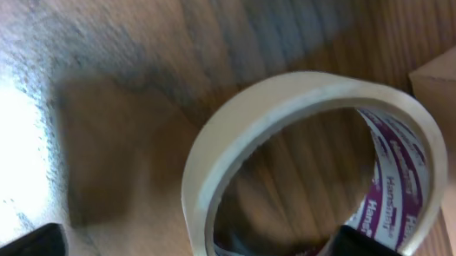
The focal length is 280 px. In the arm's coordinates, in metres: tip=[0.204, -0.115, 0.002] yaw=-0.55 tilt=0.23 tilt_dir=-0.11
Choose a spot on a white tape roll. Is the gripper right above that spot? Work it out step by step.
White tape roll: at (294, 95)
Where the gripper would land: (192, 240)
Offset right in the image ≈ 0.024 m
Offset up in the image ≈ 0.050 m
Image right, in the arm's axes = (cos(yaw), sin(yaw)) = (cos(-0.55), sin(-0.55)) = (0.853, -0.523)
Image up, in the arm's axes = (-sin(yaw), cos(yaw)) = (0.523, 0.853)
Move = offset right × image right + offset up × image up = 0.024 × (0.853, -0.523) + 0.050 × (0.523, 0.853) = (0.047, 0.030) m
Goal = tip + move = (0.204, -0.115) + (0.047, 0.030) = (0.251, -0.085) m
Distance to move = √(0.047² + 0.030²) = 0.056 m
Lined up (within 0.02 m)? 0.056 ≥ 0.02, so no
